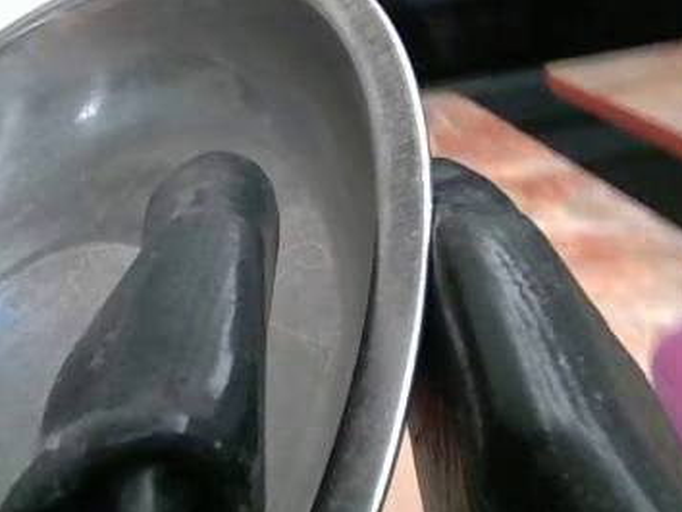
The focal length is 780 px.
(1) Along the viewing direction, how far away is point x=511, y=310, in cm? Tell me briefly.
Solution: 7 cm, roughly.
(2) Work out which of point x=295, y=29 and point x=89, y=70 is closer to the camera. Tell me briefly.
Solution: Point x=295, y=29 is closest.
(3) What's nearer the camera in this picture, point x=605, y=199 or point x=33, y=143? Tell me briefly.
Solution: It's point x=33, y=143.
(4) Please give distance of point x=511, y=310 from point x=141, y=126. I need it in cm. Tell me briefly.
Solution: They're about 13 cm apart.
(5) Work out which of point x=41, y=464 and point x=141, y=126 is closer to the camera. Tell me briefly.
Solution: Pretty sure it's point x=41, y=464.
